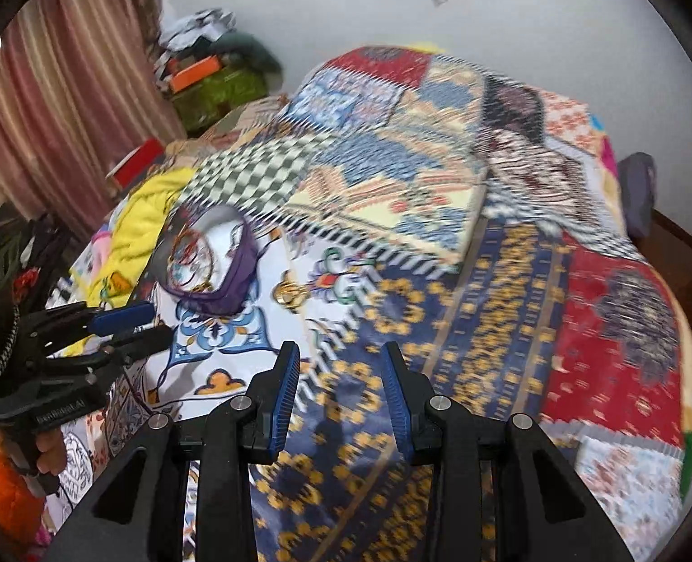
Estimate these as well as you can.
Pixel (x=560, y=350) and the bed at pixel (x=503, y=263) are 79 mm apart.
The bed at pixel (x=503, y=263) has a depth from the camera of 185 mm.
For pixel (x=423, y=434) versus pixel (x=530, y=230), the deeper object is pixel (x=530, y=230).
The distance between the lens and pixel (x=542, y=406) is 133 mm.
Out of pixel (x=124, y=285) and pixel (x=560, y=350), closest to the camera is pixel (x=560, y=350).
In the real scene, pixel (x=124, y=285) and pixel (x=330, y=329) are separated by 420 mm, point to point.
